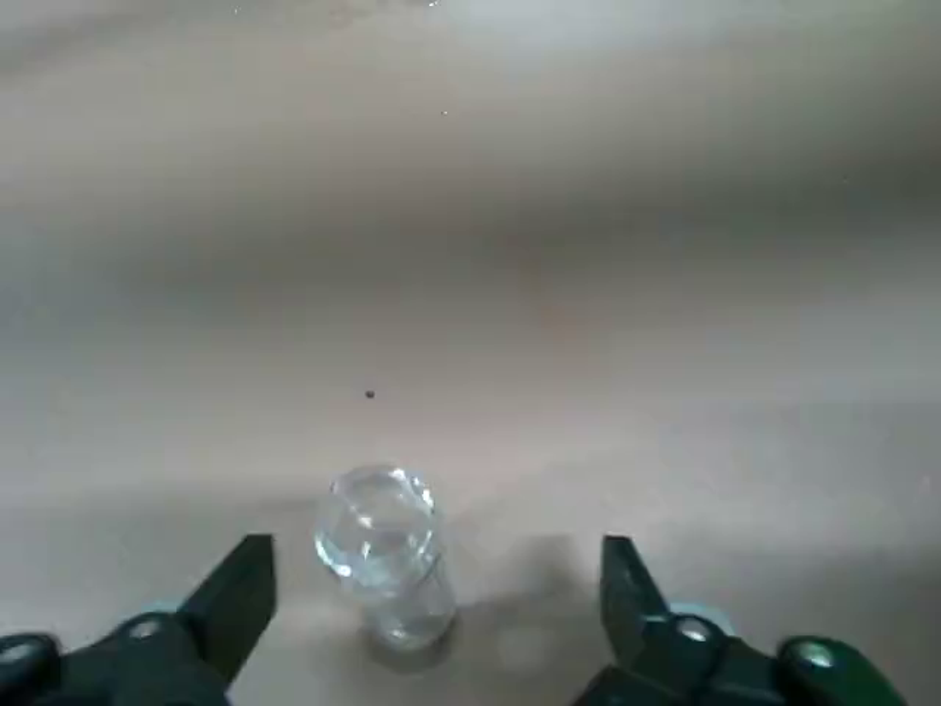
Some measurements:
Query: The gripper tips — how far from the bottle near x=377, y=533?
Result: roughly 1.9 centimeters
